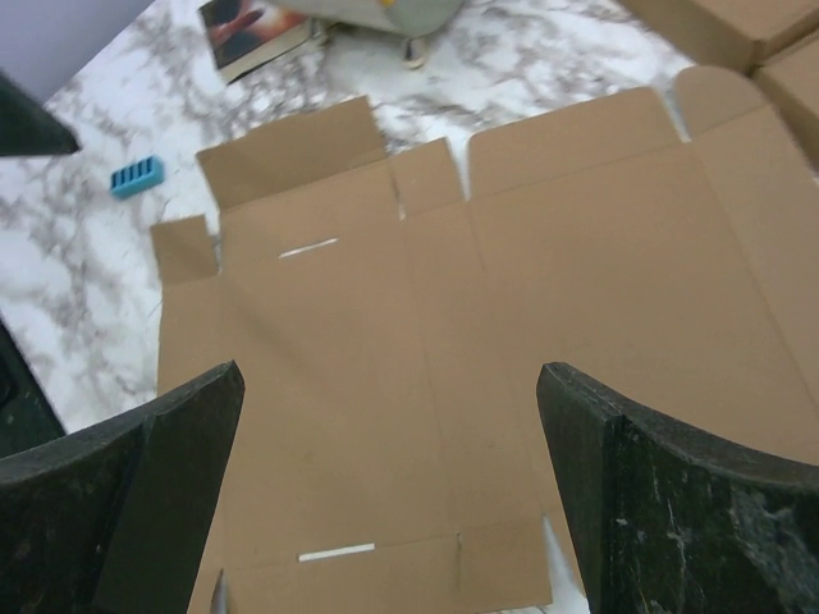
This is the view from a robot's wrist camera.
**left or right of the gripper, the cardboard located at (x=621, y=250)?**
right

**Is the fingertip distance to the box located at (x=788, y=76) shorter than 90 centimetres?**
yes

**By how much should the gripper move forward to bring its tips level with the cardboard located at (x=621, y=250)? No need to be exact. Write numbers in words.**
twenty centimetres

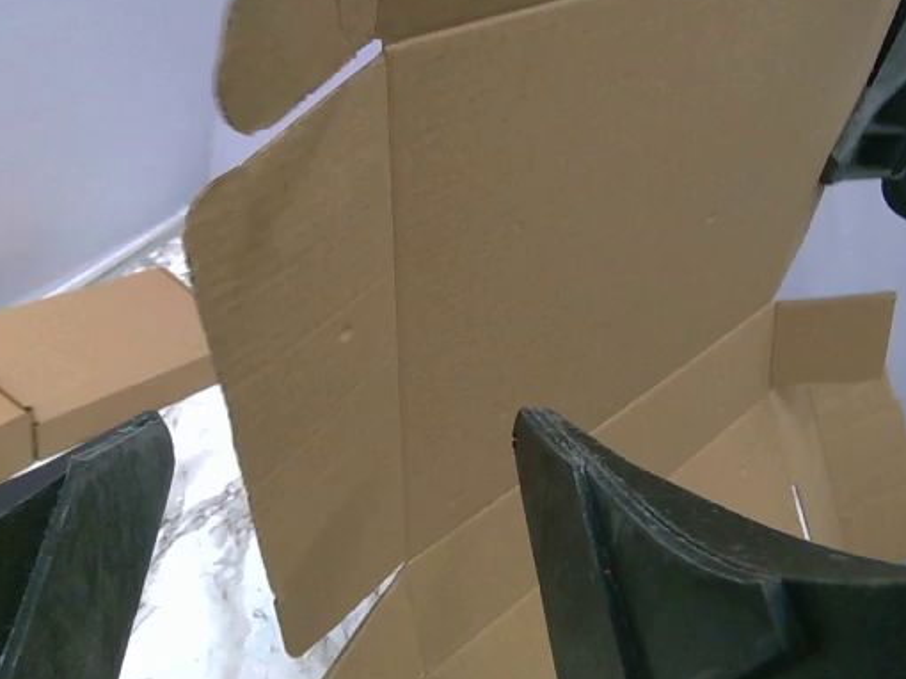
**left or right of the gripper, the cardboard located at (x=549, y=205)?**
right

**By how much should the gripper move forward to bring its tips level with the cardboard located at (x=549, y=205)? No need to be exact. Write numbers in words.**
eight centimetres

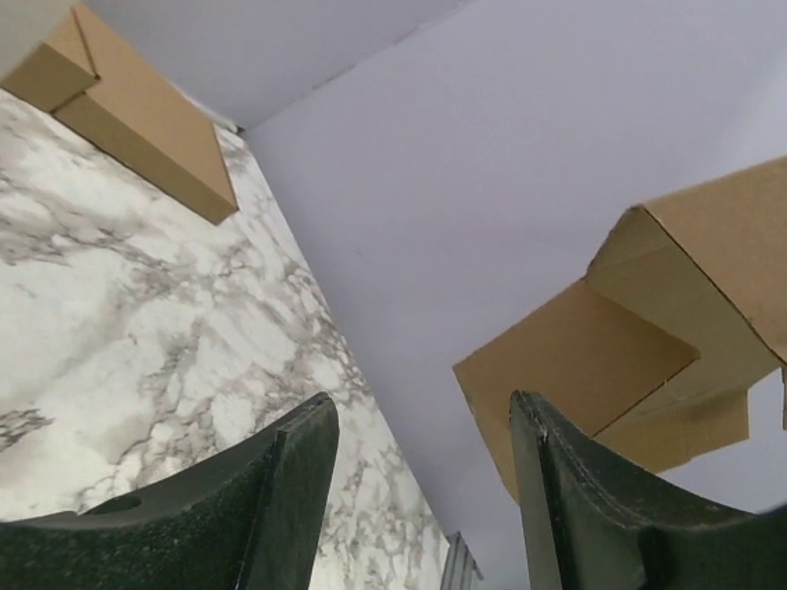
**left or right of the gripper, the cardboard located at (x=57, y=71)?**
left

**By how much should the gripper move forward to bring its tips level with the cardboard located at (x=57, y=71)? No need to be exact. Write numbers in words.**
thirty-one centimetres

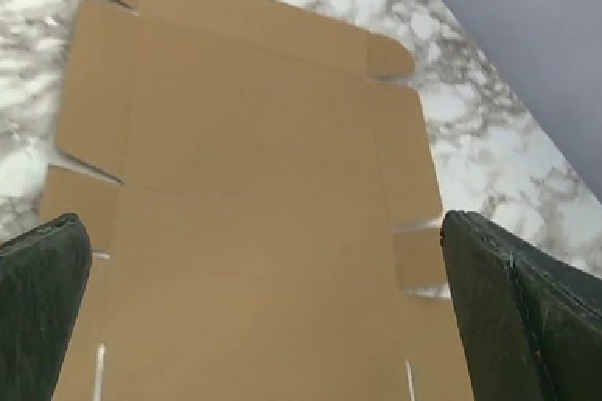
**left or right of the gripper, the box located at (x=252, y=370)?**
left

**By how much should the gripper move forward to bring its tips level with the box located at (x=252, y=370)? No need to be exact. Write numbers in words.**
eight centimetres

